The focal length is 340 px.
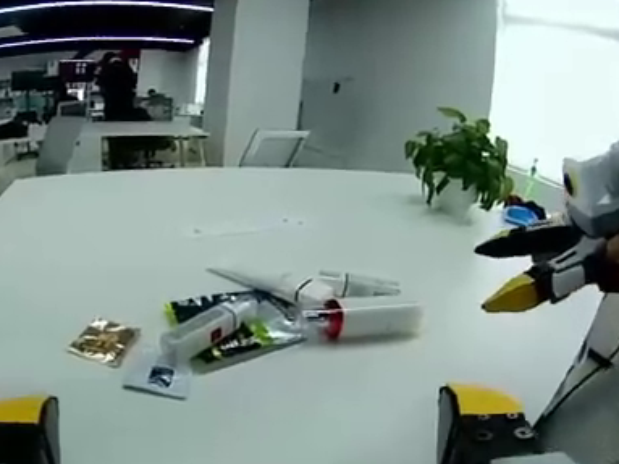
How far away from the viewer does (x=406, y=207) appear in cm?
106.5

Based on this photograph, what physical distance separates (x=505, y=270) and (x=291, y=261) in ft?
1.65

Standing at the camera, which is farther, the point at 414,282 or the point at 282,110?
the point at 282,110

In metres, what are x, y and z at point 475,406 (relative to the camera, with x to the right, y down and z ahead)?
(0.055, 0.053, 0.088)

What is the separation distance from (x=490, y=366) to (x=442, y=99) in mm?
2704

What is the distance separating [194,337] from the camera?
0.31 m

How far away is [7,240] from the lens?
0.45 metres

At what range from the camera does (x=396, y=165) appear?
305.9 centimetres

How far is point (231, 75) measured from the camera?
2677 mm

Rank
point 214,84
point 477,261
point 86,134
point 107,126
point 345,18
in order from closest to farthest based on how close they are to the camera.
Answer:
point 477,261 < point 86,134 < point 107,126 < point 214,84 < point 345,18

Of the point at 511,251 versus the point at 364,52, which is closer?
the point at 511,251

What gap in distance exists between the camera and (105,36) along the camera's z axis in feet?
14.20

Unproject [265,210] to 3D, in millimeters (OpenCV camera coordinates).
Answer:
(-104, -50, 809)

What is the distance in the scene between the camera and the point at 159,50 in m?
5.08

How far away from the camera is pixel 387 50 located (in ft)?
9.63

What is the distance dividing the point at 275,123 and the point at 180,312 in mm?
2956

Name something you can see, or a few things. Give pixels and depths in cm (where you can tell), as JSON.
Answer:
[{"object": "white sachet", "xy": [157, 372], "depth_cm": 28.5}, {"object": "clear tube", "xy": [314, 282]}, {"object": "small white tube", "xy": [210, 324], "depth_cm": 32.8}, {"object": "dark green sachet", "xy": [244, 345], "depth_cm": 34.9}, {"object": "potted plant", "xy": [459, 160], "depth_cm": 96.3}, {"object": "red collar", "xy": [333, 320], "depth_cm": 38.1}]

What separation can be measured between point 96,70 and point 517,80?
5245 millimetres
